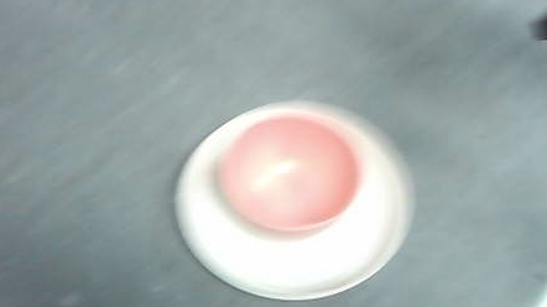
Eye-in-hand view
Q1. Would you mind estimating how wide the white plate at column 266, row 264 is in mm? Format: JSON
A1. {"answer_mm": 219}

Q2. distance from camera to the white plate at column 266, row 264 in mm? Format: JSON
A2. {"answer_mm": 480}

